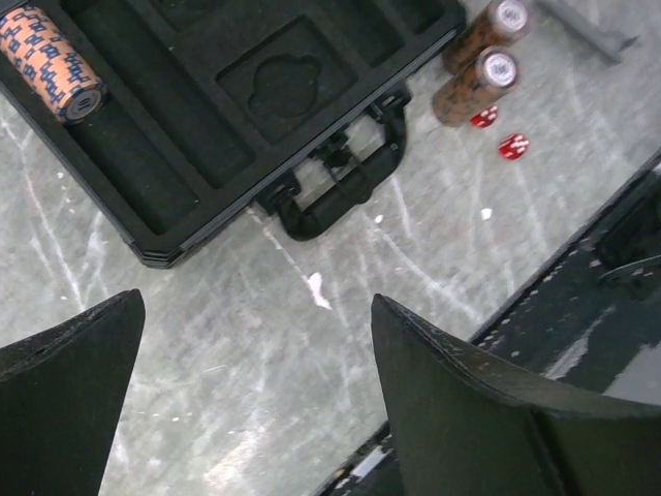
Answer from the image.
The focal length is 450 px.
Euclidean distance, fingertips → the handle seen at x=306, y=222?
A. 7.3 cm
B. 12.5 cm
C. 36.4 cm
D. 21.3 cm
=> D.
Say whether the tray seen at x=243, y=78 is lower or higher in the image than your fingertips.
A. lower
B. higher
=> B.
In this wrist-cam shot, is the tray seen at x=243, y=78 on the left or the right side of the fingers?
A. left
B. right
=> A.
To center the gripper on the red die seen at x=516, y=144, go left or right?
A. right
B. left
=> A.
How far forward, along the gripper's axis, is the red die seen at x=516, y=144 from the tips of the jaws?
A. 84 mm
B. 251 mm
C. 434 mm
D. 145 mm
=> B.
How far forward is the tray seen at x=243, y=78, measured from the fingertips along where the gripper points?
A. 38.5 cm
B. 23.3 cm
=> B.
